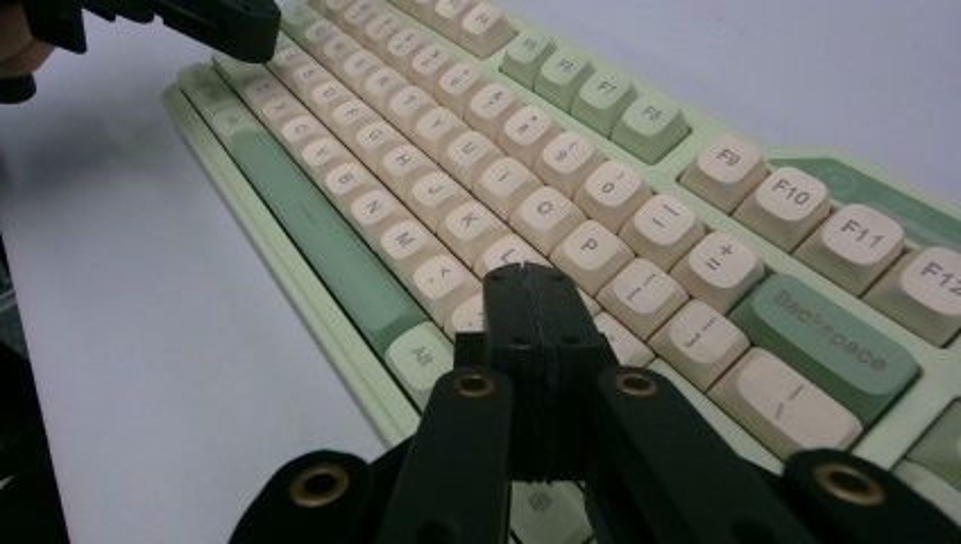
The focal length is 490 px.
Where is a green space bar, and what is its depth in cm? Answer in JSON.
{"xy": [381, 309], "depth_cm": 14.5}
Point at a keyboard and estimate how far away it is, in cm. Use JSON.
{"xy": [438, 148], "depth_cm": 17.6}
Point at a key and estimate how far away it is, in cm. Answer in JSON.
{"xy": [853, 248], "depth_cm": 12.0}
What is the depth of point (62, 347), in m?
0.19
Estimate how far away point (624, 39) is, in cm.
23.7
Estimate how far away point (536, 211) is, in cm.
15.1
